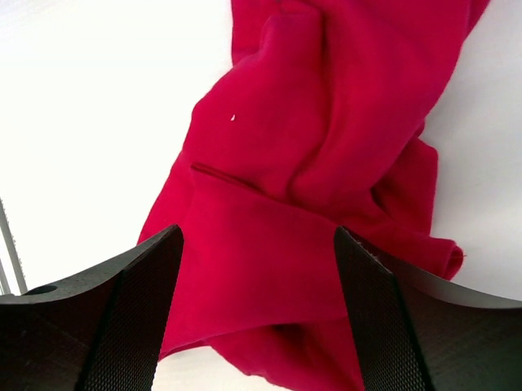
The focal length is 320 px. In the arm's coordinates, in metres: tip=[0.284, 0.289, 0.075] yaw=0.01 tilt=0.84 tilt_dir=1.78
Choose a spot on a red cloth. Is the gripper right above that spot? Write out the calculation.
Red cloth: at (303, 146)
Going straight down, the gripper lands at: (263, 228)
Gap right in the image ≈ 0.020 m
Gap up in the image ≈ 0.041 m
Image right, in the arm's axes = (cos(yaw), sin(yaw)) = (cos(0.01), sin(0.01)) = (1.000, 0.010)
Image up, in the arm's axes = (-sin(yaw), cos(yaw)) = (-0.010, 1.000)
Move = gap right * image right + gap up * image up = 0.020 * (1.000, 0.010) + 0.041 * (-0.010, 1.000) = (0.020, 0.041) m
Target = tip + move = (0.284, 0.289) + (0.020, 0.041) = (0.304, 0.330) m
Distance to move = sqrt(0.020^2 + 0.041^2) = 0.046 m
Lined up (within 0.02 m)? 0.046 >= 0.02, so no
